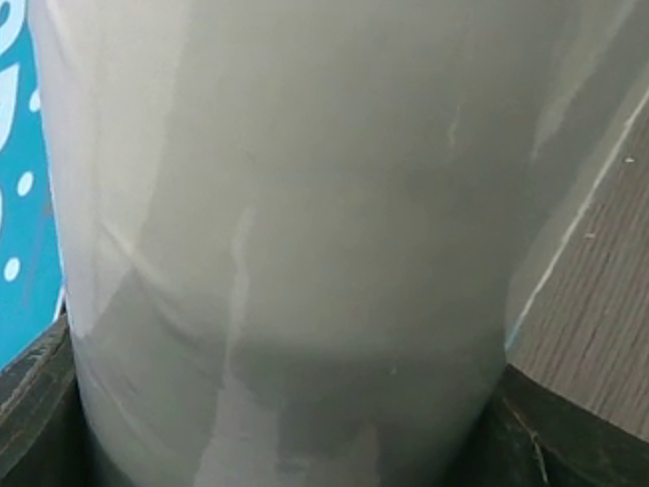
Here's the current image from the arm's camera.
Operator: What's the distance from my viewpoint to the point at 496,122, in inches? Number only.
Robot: 2.4
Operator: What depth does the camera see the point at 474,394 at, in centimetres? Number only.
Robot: 9.4
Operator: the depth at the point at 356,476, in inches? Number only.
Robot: 3.7
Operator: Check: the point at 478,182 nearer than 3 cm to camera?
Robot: Nope.
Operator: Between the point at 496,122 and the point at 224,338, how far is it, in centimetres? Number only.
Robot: 3.3
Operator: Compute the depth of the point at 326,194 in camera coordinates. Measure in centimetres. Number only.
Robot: 6.4
